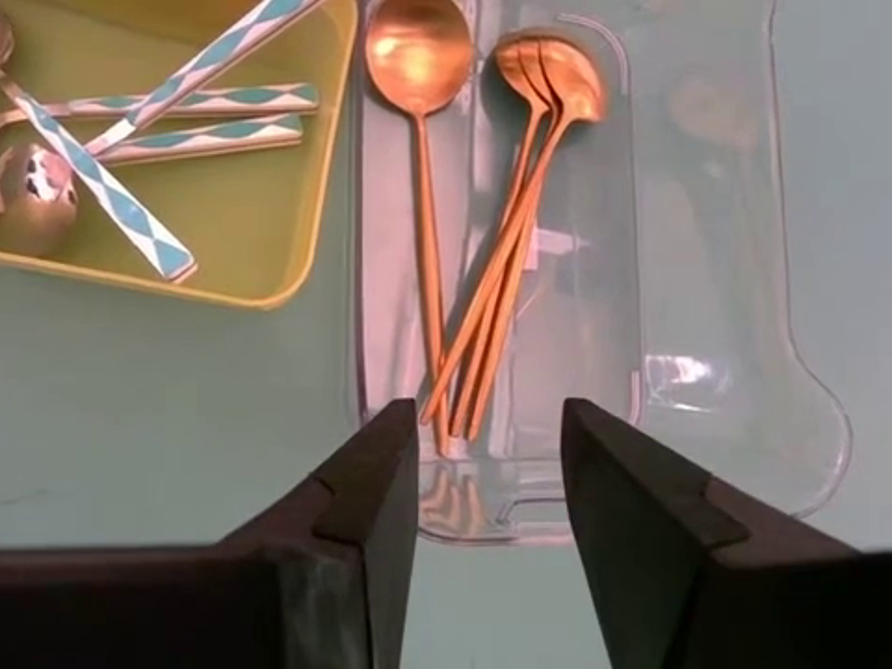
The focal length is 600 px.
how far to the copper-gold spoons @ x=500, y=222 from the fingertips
I estimate 19.7 centimetres.
